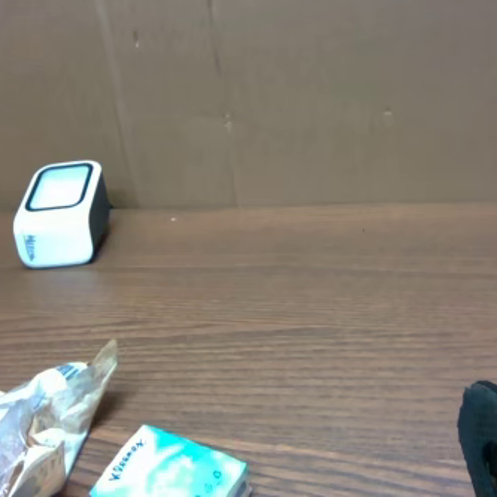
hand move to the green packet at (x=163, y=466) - 3.7 cm to the left, 15.9 cm down, 11.4 cm forward
